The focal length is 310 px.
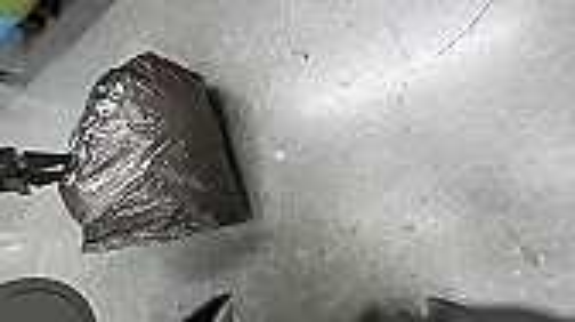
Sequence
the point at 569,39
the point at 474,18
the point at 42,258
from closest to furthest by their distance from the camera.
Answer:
1. the point at 569,39
2. the point at 474,18
3. the point at 42,258

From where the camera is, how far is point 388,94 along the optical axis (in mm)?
446

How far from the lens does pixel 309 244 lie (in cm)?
50.0

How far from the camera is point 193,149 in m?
0.497

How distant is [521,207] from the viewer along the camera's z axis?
1.162ft

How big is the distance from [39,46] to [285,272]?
4.347 feet

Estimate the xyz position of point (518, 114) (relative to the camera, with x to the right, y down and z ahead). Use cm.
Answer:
(27.2, -5.4, 36.2)

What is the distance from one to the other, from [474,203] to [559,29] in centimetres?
21.7

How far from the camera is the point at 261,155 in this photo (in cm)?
56.4

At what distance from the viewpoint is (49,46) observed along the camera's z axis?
1136 mm

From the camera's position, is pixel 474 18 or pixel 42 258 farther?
pixel 42 258

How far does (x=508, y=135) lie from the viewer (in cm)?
36.6

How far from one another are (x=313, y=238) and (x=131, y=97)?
0.360m

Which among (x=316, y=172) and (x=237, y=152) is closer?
(x=316, y=172)

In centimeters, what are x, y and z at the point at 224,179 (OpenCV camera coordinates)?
(-10.6, 3.2, 52.5)

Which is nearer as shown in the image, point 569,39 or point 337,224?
point 569,39

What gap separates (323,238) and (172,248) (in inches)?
14.82

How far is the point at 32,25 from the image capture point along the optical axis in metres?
1.150

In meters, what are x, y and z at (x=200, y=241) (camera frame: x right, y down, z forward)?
(-0.179, 0.167, 0.640)

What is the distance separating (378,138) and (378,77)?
92 millimetres

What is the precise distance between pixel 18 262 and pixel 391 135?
1457mm

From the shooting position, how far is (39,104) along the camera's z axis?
115.8 cm

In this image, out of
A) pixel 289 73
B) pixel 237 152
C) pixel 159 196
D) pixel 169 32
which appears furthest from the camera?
pixel 169 32
